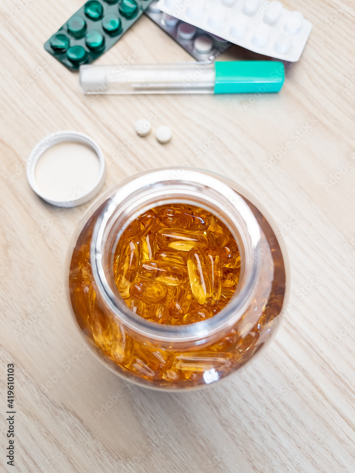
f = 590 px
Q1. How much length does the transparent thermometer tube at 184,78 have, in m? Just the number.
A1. 0.138

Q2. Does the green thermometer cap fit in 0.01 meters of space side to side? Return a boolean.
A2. False

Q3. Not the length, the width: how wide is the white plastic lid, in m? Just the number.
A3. 0.051

